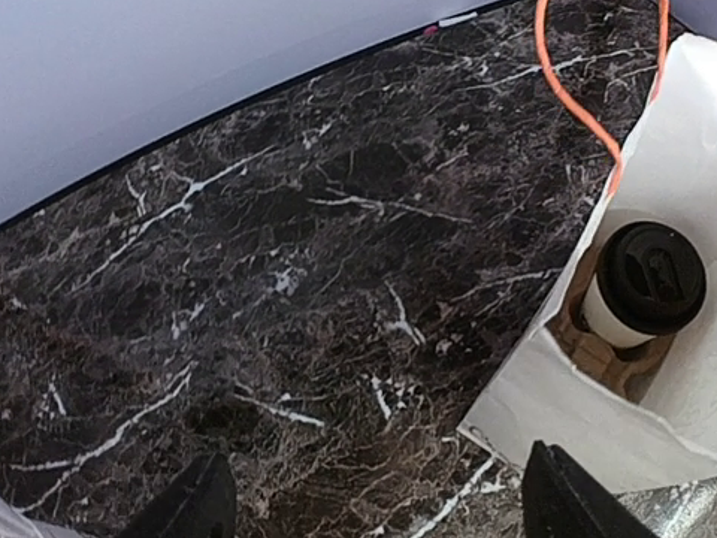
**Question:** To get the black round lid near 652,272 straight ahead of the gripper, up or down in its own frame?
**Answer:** Down

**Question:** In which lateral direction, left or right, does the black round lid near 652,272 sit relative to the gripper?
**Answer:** Right

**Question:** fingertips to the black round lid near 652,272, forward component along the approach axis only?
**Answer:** ~21.4 centimeters

